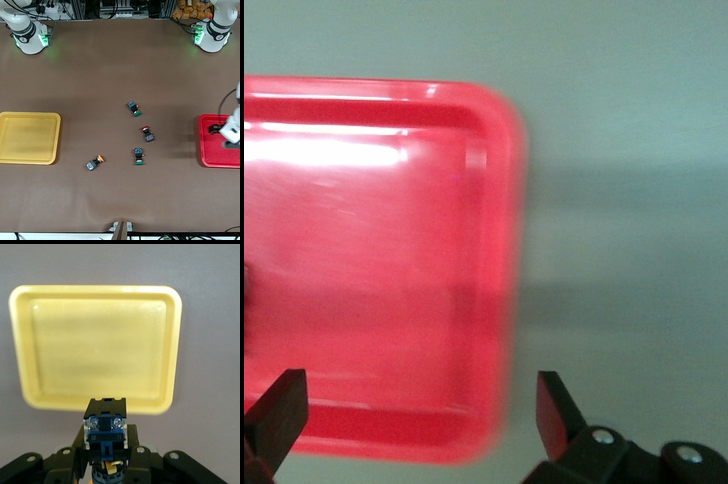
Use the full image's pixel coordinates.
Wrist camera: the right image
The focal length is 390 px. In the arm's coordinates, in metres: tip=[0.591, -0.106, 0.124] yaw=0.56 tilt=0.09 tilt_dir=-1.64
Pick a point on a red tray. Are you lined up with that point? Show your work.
Red tray: pixel (321, 150)
Where the gripper would land: (441, 302)
Gap right in the image ≈ -0.081 m
Gap up in the image ≈ 0.112 m
Image right, in the arm's axes = (cos(yaw), sin(yaw)) = (cos(0.56), sin(0.56)) = (0.847, 0.531)
Image up, in the arm's axes = (-sin(yaw), cos(yaw)) = (-0.531, 0.847)
Move = gap right · image right + gap up · image up = -0.081 · (0.847, 0.531) + 0.112 · (-0.531, 0.847) = (-0.128, 0.052) m
Goal = tip + move = (0.591, -0.106) + (-0.128, 0.052) = (0.463, -0.054) m
Distance to move = √((-0.128)² + 0.052²) = 0.138 m
Lined up (within 0.02 m)? 0.138 ≥ 0.02, so no
